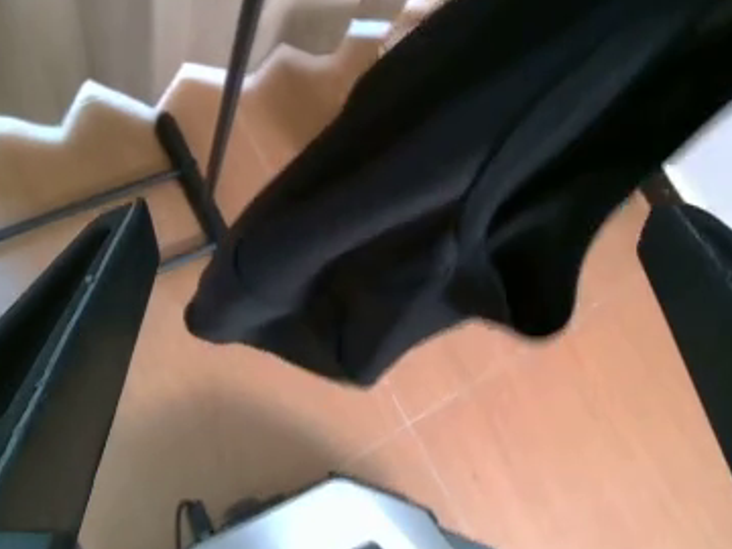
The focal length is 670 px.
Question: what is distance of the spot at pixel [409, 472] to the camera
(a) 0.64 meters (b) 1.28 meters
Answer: b

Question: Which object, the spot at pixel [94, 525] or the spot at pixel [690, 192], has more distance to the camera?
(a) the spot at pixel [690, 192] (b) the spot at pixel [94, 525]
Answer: a

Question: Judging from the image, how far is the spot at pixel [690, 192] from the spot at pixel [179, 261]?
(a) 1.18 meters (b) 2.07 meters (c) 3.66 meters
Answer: a

